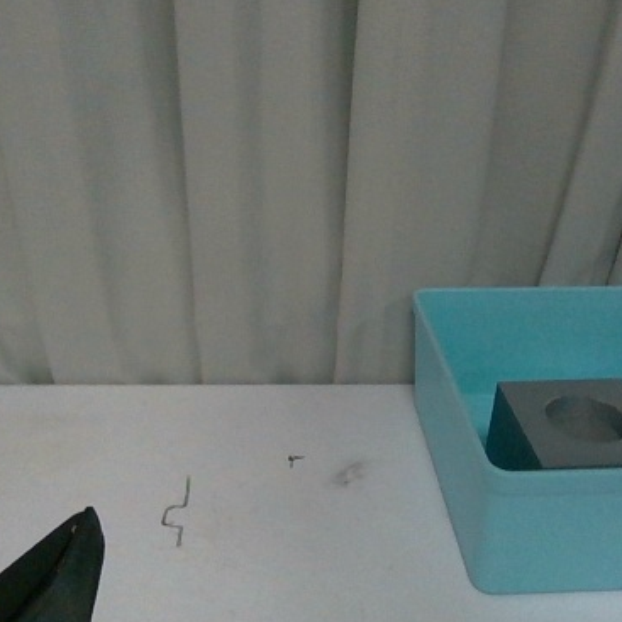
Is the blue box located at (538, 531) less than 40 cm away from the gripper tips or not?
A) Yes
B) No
A

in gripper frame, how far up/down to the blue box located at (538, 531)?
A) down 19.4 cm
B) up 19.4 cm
A

